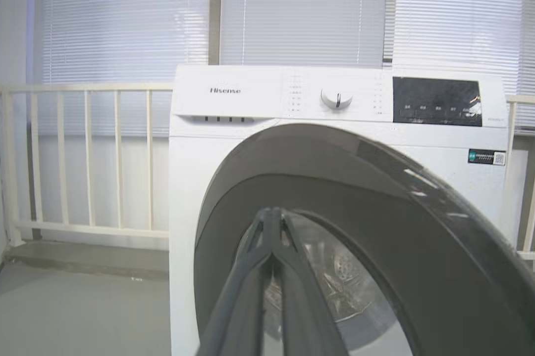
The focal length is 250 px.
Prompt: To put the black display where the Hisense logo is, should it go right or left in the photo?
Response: left

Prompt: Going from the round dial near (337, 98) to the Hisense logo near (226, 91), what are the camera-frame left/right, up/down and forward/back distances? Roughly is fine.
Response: left by 18 cm, then up by 2 cm, then forward by 2 cm

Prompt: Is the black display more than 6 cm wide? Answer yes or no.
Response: yes

